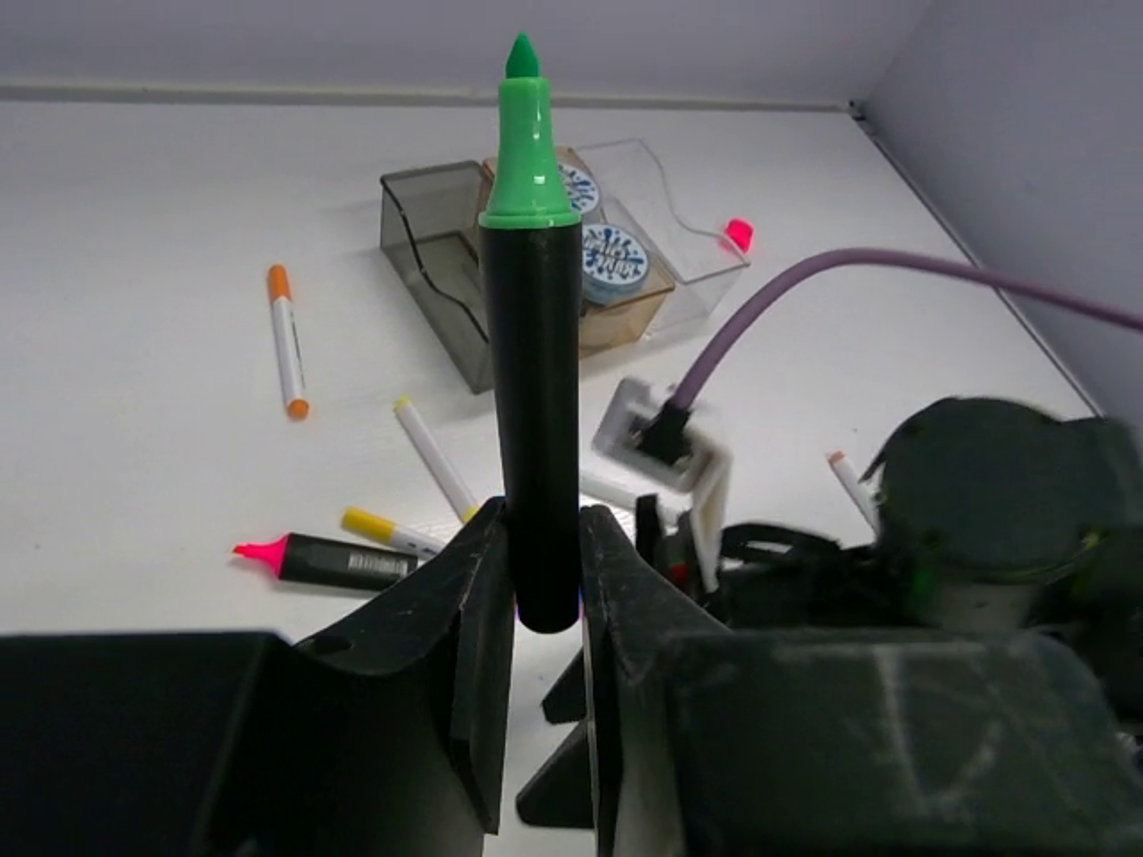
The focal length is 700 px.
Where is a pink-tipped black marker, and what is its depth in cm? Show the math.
Pixel: (299, 557)
Edges: (322, 585), (328, 539)
Size in pixels = √((328 − 322)² + (585 − 539)²) = 46 px
Real size ≈ 2.5 cm
Depth = focal length × real size / size in pixels = 700 × 2.5 / 46 = 38.0 cm
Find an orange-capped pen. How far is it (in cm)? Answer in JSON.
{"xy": [279, 284], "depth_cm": 48.2}
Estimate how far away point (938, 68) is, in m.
0.832
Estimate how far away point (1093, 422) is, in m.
0.194
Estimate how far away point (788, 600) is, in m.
0.256
